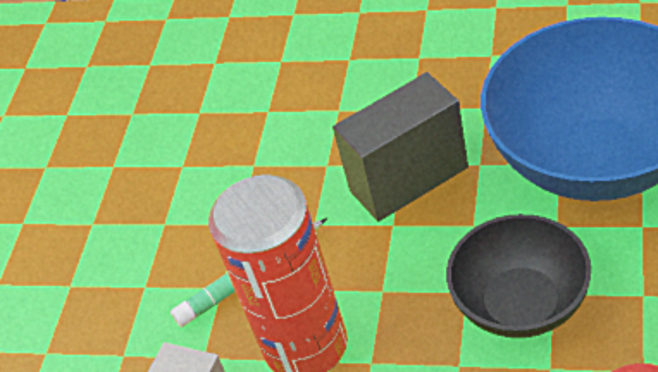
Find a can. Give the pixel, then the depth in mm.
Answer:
[279, 276], 620 mm

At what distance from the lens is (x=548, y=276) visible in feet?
2.33

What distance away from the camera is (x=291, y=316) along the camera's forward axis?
0.65m

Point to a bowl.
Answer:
(519, 274)

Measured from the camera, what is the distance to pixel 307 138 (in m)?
0.83

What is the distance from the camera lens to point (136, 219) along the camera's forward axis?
0.81m

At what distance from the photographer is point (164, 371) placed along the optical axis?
26.76 inches

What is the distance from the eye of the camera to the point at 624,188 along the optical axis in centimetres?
69.3

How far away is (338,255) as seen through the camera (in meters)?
0.76

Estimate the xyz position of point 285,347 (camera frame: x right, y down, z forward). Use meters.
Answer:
(-0.025, 0.092, 0.669)

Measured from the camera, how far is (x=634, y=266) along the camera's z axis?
2.327ft
